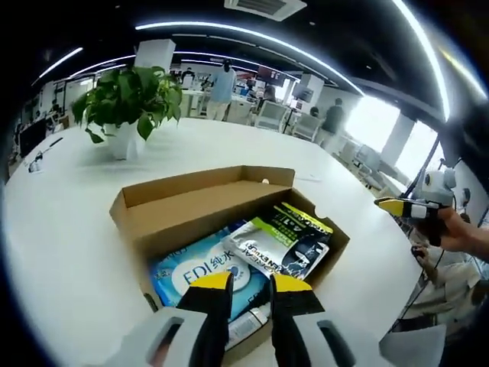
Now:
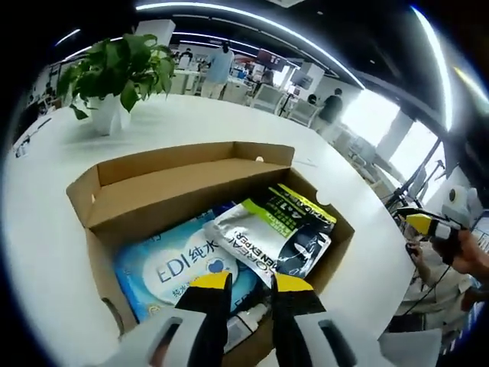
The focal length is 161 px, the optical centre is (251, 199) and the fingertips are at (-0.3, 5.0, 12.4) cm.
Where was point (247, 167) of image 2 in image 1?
[255, 190]
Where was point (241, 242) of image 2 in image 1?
[252, 252]
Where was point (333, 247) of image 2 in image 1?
[331, 253]
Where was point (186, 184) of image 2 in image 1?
[204, 206]
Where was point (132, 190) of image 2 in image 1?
[159, 212]
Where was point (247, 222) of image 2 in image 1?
[256, 236]
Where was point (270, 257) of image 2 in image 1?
[275, 263]
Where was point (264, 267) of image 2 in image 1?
[271, 270]
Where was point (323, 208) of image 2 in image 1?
[321, 221]
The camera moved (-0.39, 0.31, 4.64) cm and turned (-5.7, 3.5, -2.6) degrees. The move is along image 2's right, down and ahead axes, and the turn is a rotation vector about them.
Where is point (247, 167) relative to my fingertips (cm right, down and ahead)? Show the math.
Match in image 1: (255, 190)
Lens distortion: small
With the camera's turn undone = (255, 190) rotated by (5.7, -3.5, 2.6) degrees = (246, 174)
Parallax in y = 174 - 167 = 7 px, too small to triangulate
Depth ~ 25.3 cm
Right of the camera = (x - centre x) * depth / focal length = (247 - 251) * 25.3 / 161 = -0.6 cm
Down from the camera = (y - centre y) * depth / focal length = (167 - 199) * 25.3 / 161 = -5.0 cm
From the fingertips = (right, down, depth) - fingertips = (-0.6, -5.0, 25.3) - (-0.3, 5.0, 12.4) = (-0.3, -10.0, 12.9) cm
Would closing now pinch that exact spot? no
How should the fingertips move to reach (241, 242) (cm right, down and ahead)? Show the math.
Match in image 1: (252, 252)
Lens distortion: small
With the camera's turn undone = (252, 252) rotated by (5.7, -3.5, 2.6) degrees = (240, 235)
Parallax in y = 235 - 242 = -7 px, too small to triangulate
Depth ~ 16.7 cm
Right of the camera ~ -1.1 cm
Down from the camera ~ 4.6 cm
From the fingertips = (right, down, depth) - fingertips = (-1.1, 4.6, 16.7) - (-0.3, 5.0, 12.4) = (-0.8, -0.4, 4.3) cm
Would closing now pinch that exact spot? no
